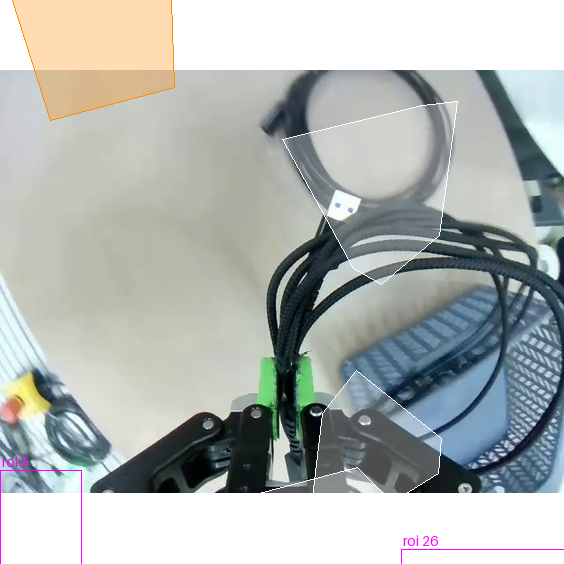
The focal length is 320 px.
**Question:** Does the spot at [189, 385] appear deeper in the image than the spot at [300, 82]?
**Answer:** yes

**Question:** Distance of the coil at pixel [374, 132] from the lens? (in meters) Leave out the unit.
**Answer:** 0.263

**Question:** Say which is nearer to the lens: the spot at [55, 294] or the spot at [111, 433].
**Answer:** spot at [55, 294]

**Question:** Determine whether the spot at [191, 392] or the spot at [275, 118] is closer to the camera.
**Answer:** spot at [275, 118]

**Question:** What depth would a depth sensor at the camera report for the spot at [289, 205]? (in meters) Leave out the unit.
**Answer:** 0.277

